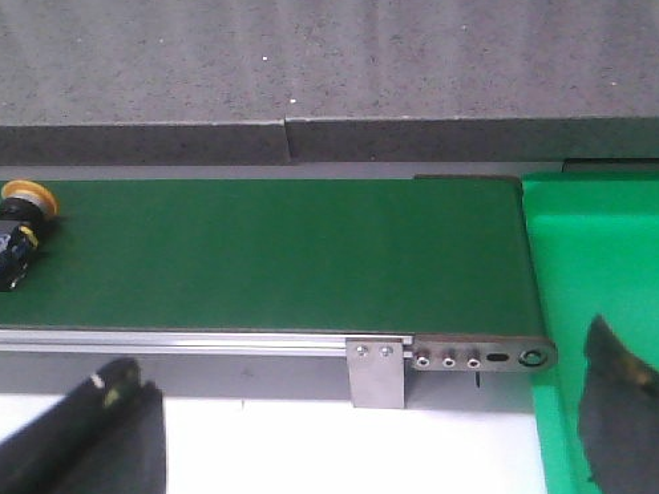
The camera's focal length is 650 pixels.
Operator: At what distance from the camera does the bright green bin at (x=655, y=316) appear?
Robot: 45.6 cm
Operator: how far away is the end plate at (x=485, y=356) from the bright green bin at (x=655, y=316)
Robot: 16.2 cm
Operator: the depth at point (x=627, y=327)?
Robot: 45.1 cm
